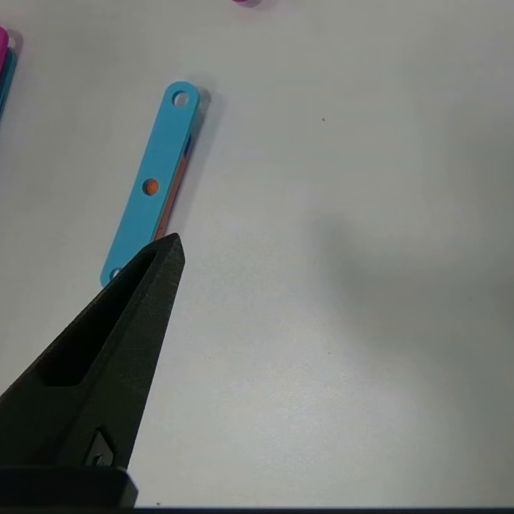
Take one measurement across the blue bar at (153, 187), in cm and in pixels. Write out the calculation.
Actual size ≈ 2.2 cm
Endpoints: (134, 181), (174, 195)
Size in the image = sqrt((174 - 134)^2 + (195 - 181)^2) = 42 px
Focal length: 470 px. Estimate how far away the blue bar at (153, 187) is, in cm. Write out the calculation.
Distance from the camera = focal length * actual size / size in the image = 470 * 2.2 / 42 = 24.6 cm
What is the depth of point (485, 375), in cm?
22.1
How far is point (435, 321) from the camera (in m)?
0.228
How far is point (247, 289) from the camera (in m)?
0.243
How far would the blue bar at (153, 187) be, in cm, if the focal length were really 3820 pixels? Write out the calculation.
Distance from the camera = focal length * actual size / size in the image = 3820 * 2.2 / 42 = 200.1 cm
